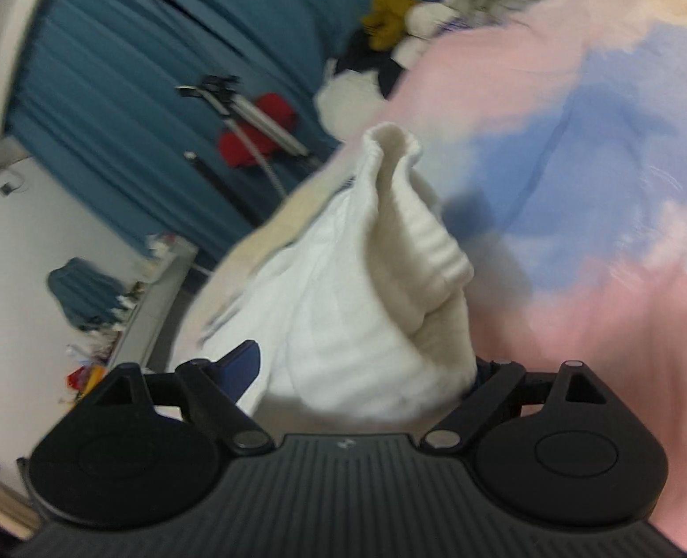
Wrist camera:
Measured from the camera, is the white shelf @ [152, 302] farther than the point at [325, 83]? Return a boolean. true
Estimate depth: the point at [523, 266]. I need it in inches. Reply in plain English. The z-distance from the camera to the point at [523, 266] is 6.6 in.
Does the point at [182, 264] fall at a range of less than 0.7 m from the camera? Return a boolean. false
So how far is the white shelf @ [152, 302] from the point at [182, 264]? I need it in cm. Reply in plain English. A straight line from the white shelf @ [152, 302] to the point at [182, 264] would be 34.5 cm long.
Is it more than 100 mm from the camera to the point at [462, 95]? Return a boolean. true
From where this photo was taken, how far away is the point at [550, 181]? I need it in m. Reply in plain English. In camera coordinates, the point at [550, 181] has a depth of 0.174 m.
